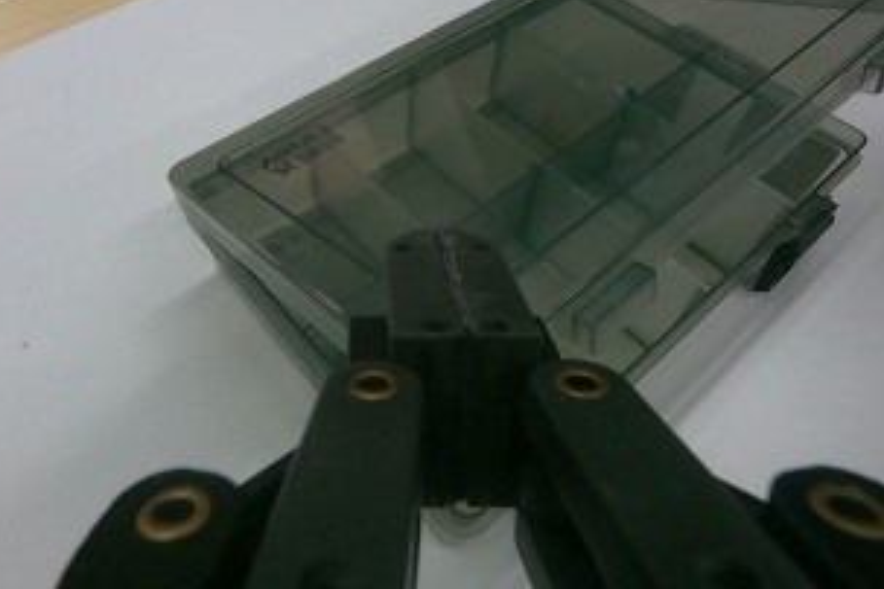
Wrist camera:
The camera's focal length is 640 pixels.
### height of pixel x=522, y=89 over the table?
23 mm.

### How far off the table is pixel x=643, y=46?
45 mm.

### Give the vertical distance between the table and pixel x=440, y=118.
20 mm.

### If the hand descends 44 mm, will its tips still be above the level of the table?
Yes.

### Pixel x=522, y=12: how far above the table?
43 mm.

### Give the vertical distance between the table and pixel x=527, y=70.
28 mm.

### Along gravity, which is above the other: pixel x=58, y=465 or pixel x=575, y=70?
Pixel x=575, y=70.

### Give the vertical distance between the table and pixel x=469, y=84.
26 mm.

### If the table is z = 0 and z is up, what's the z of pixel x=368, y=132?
27 mm.

